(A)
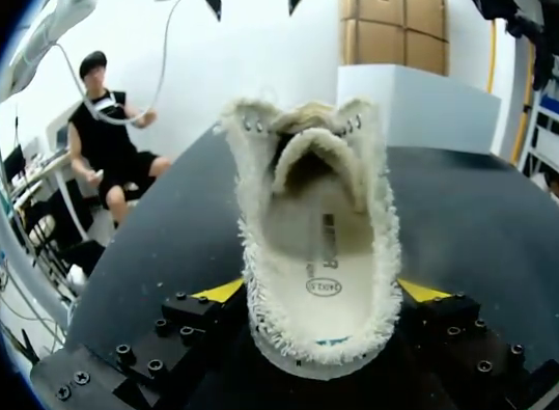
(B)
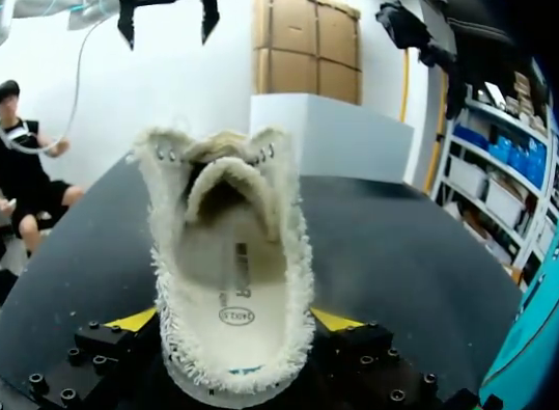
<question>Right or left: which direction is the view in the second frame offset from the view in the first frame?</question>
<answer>right</answer>
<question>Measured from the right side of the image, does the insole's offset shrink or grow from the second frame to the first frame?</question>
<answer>shrink</answer>
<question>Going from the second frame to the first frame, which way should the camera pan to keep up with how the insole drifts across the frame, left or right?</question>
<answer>right</answer>
